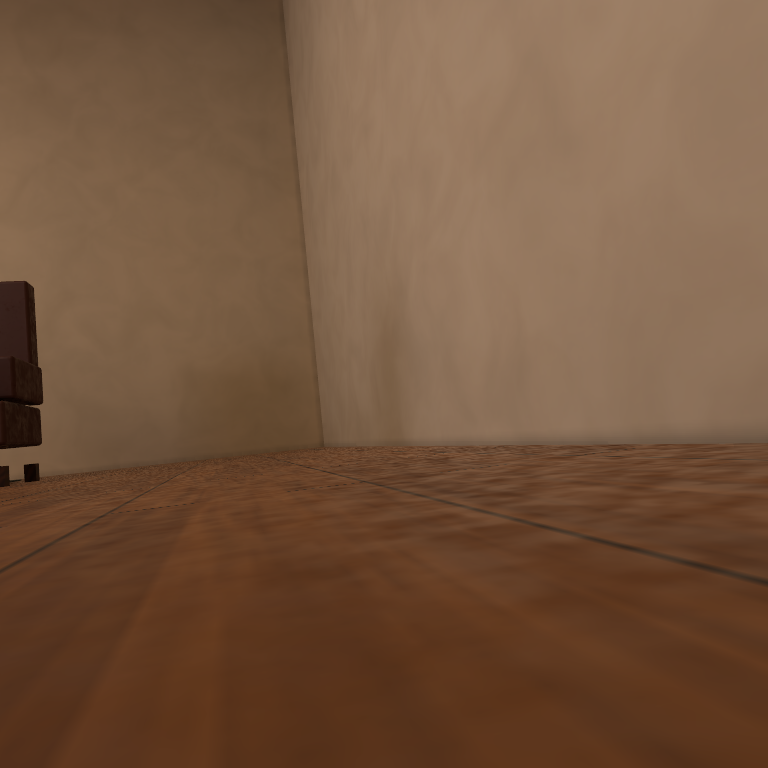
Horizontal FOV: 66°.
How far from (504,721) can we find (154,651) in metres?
0.150

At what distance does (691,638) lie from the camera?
0.195 m

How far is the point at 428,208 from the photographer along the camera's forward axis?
2247 mm

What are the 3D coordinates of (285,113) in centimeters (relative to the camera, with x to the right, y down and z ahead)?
(-89.6, -246.1, 538.0)

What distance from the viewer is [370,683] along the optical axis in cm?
18.6

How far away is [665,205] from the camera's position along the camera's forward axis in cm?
107.8

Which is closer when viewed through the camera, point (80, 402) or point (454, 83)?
point (454, 83)

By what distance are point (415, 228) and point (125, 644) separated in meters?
2.296

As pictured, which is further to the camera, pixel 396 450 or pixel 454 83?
pixel 396 450

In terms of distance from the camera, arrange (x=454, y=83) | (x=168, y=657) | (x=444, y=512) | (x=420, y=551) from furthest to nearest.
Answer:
(x=454, y=83), (x=444, y=512), (x=420, y=551), (x=168, y=657)

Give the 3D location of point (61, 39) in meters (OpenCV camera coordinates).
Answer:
(-2.702, -2.886, 4.953)

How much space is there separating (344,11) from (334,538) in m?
3.555

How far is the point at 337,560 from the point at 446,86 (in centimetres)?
198.0

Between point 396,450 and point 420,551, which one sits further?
point 396,450

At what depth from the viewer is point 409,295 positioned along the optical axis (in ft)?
8.370

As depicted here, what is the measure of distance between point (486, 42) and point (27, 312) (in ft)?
9.618

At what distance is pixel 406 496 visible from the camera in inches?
27.25

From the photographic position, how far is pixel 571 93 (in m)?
1.325

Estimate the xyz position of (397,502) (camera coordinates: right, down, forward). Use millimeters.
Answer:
(15, 129, 644)

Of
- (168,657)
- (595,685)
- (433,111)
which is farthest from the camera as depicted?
(433,111)

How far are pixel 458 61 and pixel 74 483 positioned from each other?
6.793 ft

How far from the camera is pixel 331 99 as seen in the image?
3.766 meters

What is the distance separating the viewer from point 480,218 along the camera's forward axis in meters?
1.821
